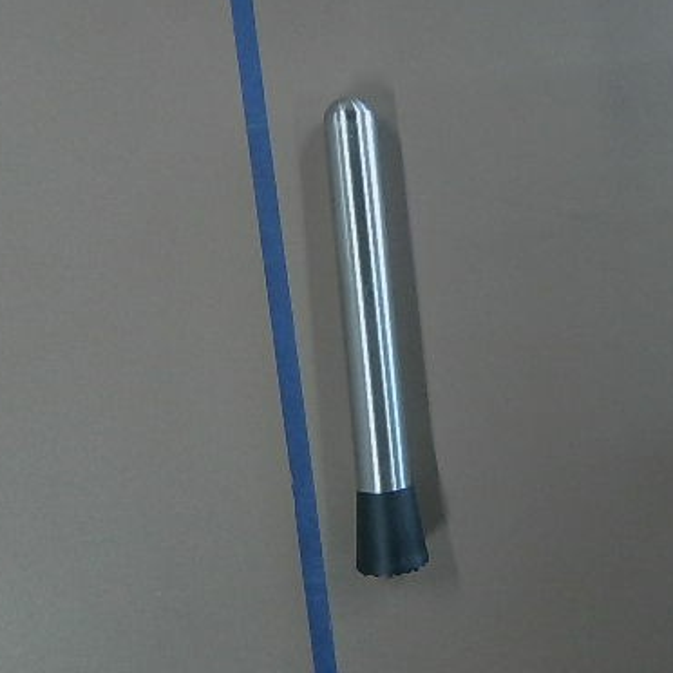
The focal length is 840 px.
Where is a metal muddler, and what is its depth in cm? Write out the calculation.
Location: (389, 532)
Endpoints: (360, 102), (393, 573)
Span in pixels = sqrt((393 - 360)^2 + (573 - 102)^2) = 472 px
Actual span ≈ 20.7 cm
Distance = focal length * actual span / span in pixels = 840 * 20.7 / 472 = 36.8 cm
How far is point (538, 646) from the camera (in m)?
0.40
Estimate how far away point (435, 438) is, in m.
0.39
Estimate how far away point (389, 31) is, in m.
0.39
